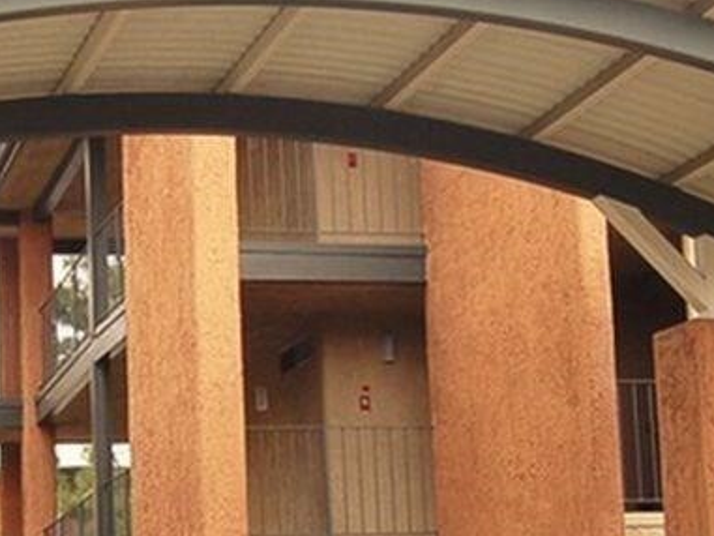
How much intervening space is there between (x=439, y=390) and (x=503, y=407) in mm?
1633

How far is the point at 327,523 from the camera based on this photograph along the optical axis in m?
21.9

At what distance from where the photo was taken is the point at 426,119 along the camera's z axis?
14.5m

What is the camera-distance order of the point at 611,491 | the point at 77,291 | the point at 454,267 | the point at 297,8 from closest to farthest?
the point at 297,8 → the point at 611,491 → the point at 454,267 → the point at 77,291

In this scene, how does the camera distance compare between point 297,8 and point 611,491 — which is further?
point 611,491

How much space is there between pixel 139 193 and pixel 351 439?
3271 mm

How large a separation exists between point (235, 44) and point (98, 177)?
12.6m

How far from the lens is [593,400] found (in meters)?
18.4

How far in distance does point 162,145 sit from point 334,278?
6.86 feet

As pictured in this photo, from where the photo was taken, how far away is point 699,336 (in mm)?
15457

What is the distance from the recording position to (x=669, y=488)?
15872 millimetres

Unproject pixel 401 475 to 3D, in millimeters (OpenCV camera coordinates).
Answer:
(455, 2090, 22401)

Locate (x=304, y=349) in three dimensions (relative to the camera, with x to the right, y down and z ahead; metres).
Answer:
(-0.57, 0.88, 24.02)

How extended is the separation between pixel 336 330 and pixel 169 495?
330cm

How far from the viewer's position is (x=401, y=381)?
23238 millimetres

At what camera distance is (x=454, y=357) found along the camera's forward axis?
2149cm

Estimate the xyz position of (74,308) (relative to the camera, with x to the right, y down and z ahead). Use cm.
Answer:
(-345, 49, 2699)

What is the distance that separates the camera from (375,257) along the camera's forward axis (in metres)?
21.9

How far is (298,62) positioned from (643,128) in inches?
92.5

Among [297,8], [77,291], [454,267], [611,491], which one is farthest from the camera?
[77,291]

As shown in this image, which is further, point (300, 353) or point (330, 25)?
point (300, 353)

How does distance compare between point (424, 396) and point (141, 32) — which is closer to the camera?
point (141, 32)

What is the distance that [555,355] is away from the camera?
62.4 ft
